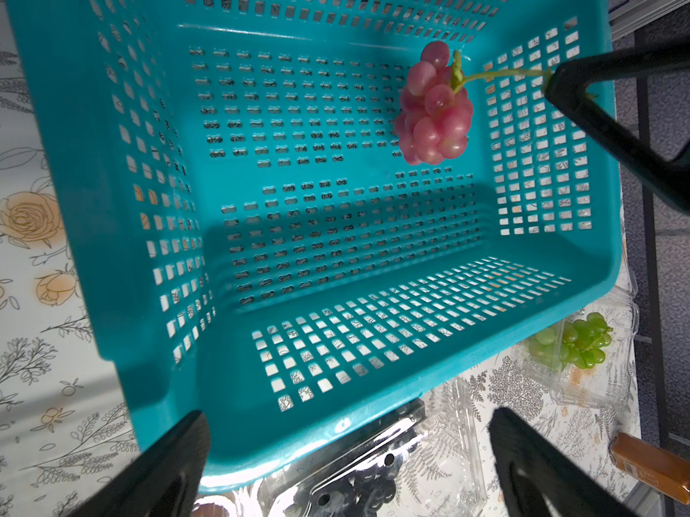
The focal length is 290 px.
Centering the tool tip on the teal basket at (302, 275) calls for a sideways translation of 34 millimetres to the left.
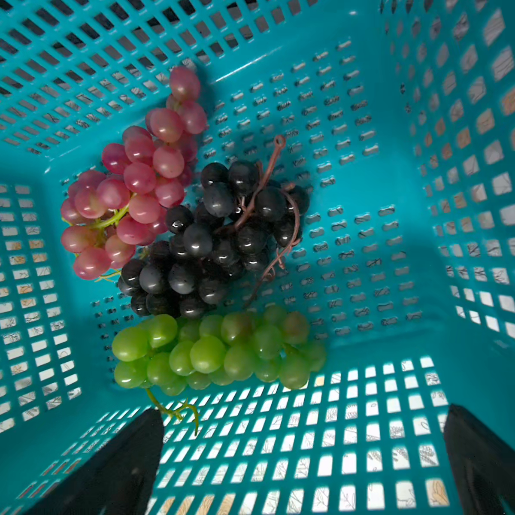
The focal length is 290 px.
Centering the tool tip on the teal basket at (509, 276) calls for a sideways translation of 84 millimetres to the right.
